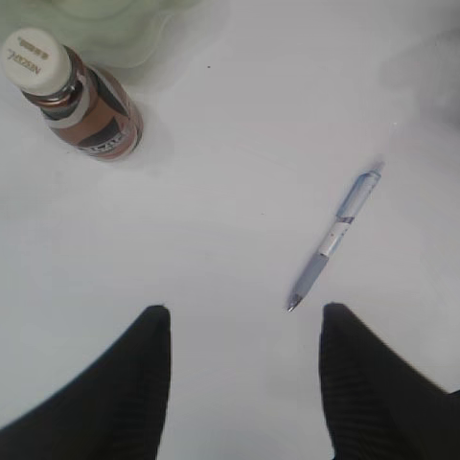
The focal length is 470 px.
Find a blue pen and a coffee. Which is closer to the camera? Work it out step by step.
Blue pen: at (336, 237), depth ≈ 39.6 cm
Coffee: at (90, 107), depth ≈ 29.5 cm
Comparison: 29.5 < 39.6
Closer: coffee
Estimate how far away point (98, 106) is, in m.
0.30
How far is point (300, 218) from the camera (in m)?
0.41
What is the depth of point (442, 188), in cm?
40.8
